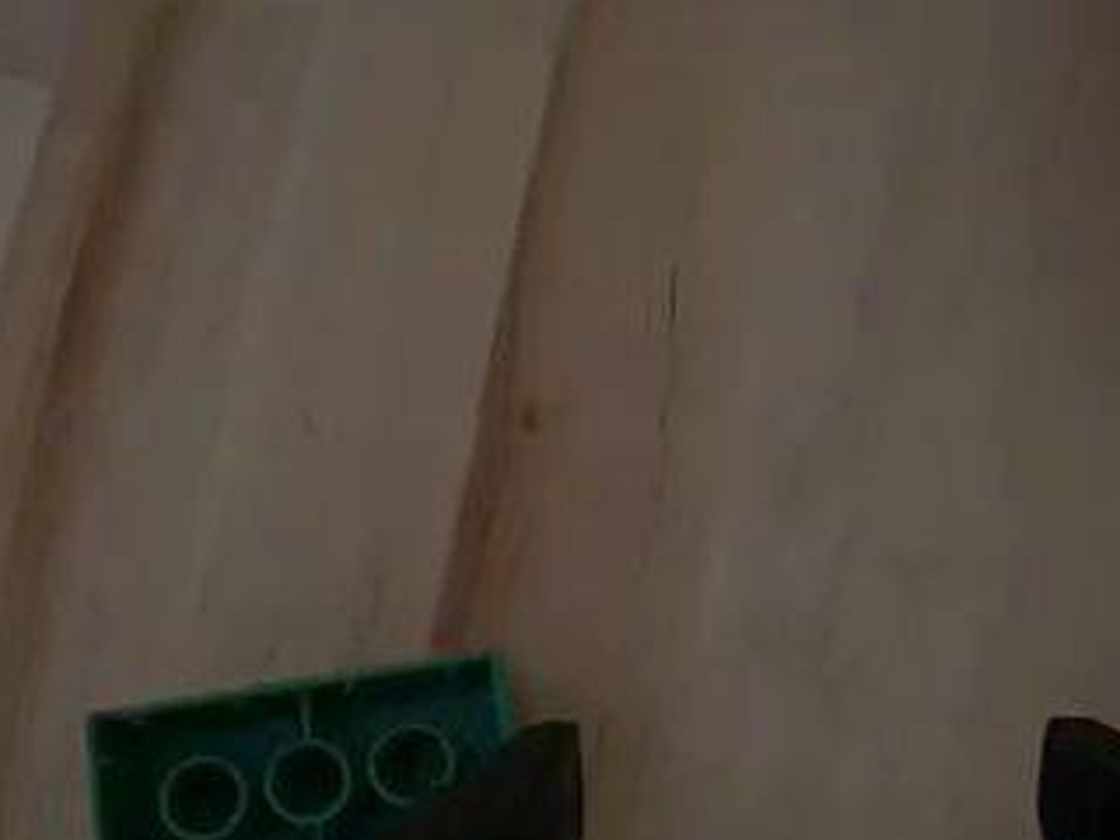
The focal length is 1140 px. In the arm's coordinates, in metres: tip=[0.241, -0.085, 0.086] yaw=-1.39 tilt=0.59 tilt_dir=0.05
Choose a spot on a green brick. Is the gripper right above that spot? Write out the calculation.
Green brick: at (299, 775)
Where the gripper would land: (733, 815)
Offset right in the image ≈ -0.069 m
Offset up in the image ≈ 0.005 m
Image right, in the arm's axes = (cos(yaw), sin(yaw)) = (cos(-1.39), sin(-1.39)) = (0.180, -0.984)
Image up, in the arm's axes = (-sin(yaw), cos(yaw)) = (0.984, 0.180)
Move = offset right · image right + offset up · image up = -0.069 · (0.180, -0.984) + 0.005 · (0.984, 0.180) = (-0.008, 0.069) m
New position = tip + move = (0.241, -0.085) + (-0.008, 0.069) = (0.233, -0.016) m
Length of the move = √((-0.008)² + 0.069²) = 0.069 m
Lined up (within 0.02 m)? 0.069 ≥ 0.02, so no
